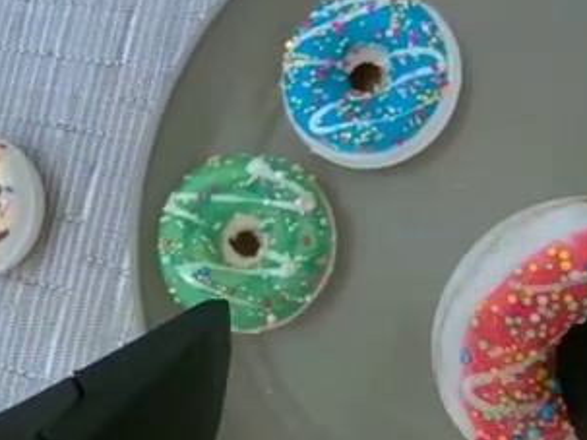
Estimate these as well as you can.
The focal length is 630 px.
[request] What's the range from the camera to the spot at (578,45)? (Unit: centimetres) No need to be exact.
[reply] 16
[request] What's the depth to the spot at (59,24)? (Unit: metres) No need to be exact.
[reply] 0.23
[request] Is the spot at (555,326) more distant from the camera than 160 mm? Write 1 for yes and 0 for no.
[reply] 0
